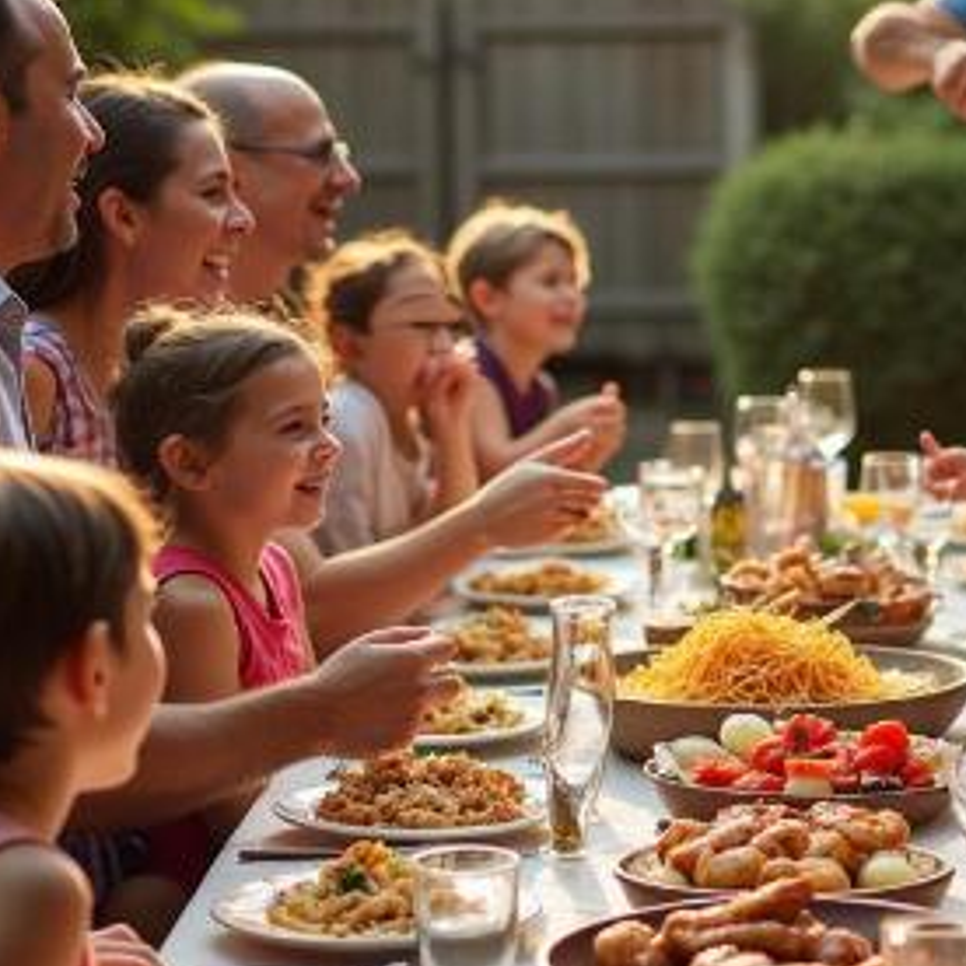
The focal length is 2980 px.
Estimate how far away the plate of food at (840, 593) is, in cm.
429.7
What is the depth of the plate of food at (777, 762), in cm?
316.2
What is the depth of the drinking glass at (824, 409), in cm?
556.2
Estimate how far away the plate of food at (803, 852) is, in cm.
272.3
